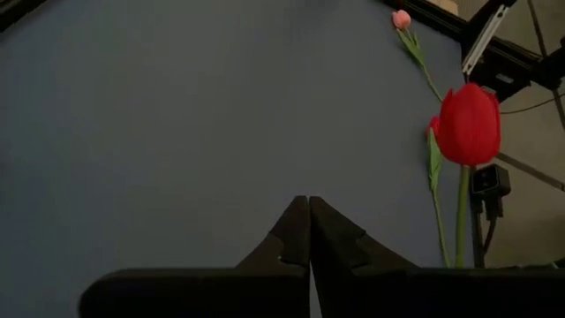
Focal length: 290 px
In this image, the green stem at <434, 191> sits on the gripper's right.
Seen from the camera, the green stem at <434, 191> lies at a depth of 0.451 m.
